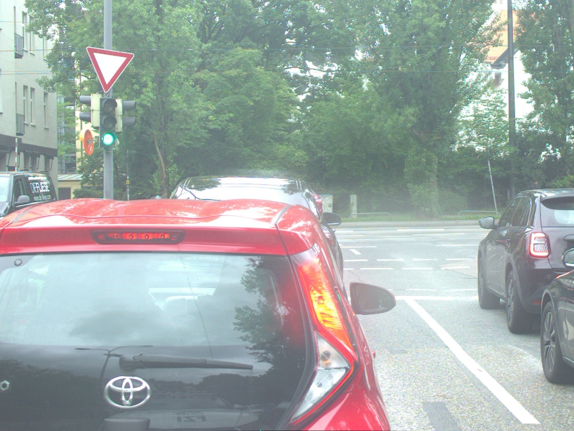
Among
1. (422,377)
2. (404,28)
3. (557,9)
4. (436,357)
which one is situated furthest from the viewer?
(557,9)

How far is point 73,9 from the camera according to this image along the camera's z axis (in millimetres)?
55516

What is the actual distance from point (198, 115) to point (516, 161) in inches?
681

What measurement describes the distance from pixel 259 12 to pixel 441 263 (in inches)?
1741

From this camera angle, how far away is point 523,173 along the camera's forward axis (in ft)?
195

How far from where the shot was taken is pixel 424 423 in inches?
319

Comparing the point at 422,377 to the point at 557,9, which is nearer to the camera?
the point at 422,377

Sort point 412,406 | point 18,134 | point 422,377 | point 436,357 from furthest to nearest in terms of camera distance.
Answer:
1. point 18,134
2. point 436,357
3. point 422,377
4. point 412,406

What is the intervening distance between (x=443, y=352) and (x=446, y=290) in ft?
22.6

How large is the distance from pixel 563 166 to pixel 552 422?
54676 mm

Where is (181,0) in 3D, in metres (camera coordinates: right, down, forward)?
(-4.40, -8.94, 51.51)

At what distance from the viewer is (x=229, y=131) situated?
58.6 m

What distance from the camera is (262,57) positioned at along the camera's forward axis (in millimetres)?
65240

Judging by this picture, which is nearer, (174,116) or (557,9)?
(174,116)

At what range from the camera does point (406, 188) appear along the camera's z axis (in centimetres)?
5938

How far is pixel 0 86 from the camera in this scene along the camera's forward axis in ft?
202

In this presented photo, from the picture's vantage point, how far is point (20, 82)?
215 feet

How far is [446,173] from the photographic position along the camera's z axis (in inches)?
2084

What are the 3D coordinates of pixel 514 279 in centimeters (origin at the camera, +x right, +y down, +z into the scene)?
(246, 69, 1324)

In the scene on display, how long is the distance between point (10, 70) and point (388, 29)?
23746mm

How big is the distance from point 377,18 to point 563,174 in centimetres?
1586

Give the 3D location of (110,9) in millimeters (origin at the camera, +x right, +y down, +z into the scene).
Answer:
(-7207, -8344, 50339)

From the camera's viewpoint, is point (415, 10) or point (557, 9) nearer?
point (415, 10)
